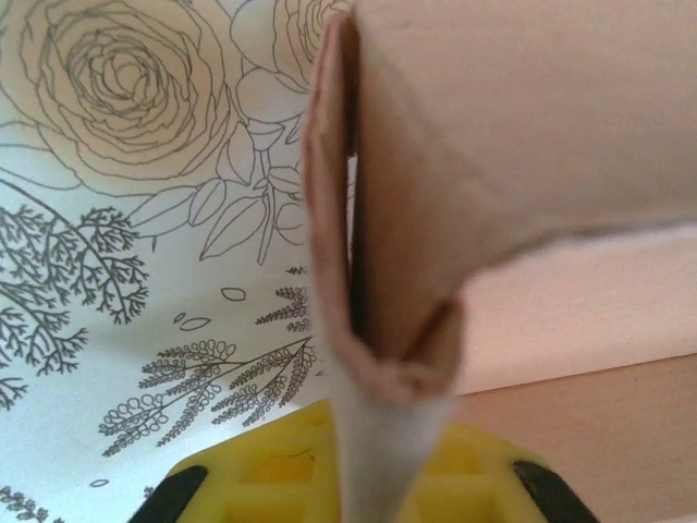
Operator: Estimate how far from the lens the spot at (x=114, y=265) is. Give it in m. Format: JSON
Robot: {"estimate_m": 0.082}
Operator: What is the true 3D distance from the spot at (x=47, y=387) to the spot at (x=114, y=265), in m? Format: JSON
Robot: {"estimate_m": 0.027}
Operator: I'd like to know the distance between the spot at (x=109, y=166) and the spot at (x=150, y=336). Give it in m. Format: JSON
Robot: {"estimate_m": 0.035}
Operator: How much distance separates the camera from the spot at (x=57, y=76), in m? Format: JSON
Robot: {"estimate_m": 0.072}
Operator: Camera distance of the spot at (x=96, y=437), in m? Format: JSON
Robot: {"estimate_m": 0.088}
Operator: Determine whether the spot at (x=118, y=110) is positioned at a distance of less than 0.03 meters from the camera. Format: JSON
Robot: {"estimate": false}
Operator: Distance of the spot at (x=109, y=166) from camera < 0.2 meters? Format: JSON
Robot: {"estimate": true}
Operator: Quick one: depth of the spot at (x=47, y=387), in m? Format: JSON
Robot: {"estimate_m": 0.082}
